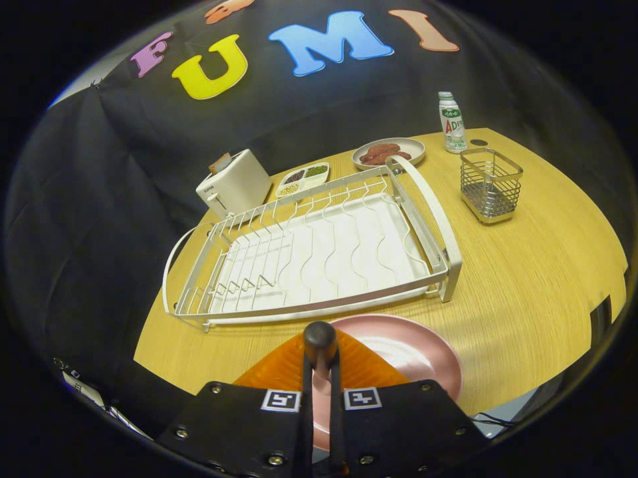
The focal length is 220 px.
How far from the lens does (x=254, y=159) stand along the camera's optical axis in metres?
0.588

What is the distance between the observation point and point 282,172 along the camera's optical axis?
75.6 centimetres

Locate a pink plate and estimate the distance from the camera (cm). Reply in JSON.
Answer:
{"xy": [416, 352], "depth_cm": 16.9}

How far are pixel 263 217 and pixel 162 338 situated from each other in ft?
1.417

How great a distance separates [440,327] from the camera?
0.187 meters

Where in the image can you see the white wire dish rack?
(316, 249)

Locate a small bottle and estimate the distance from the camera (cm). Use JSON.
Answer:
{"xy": [453, 123], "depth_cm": 38.1}

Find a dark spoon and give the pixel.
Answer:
(319, 337)

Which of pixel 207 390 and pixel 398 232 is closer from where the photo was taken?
pixel 207 390

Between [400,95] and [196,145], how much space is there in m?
0.754

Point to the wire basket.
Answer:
(490, 184)

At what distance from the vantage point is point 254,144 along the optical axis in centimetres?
67.8

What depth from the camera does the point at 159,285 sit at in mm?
757

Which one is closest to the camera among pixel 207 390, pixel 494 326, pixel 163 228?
pixel 207 390

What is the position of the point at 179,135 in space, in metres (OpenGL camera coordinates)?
(-0.540, 0.470, -0.623)

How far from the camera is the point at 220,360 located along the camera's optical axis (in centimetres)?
25.6

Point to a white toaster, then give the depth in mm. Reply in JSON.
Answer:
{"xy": [233, 184], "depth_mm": 487}

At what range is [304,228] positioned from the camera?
419 millimetres

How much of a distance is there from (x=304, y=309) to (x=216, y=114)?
0.777 m

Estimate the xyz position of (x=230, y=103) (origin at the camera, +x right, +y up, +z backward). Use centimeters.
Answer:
(-30.3, 53.2, -55.7)

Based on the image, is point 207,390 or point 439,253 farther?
point 439,253

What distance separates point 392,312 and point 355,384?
167 millimetres

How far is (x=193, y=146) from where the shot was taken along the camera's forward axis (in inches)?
26.26
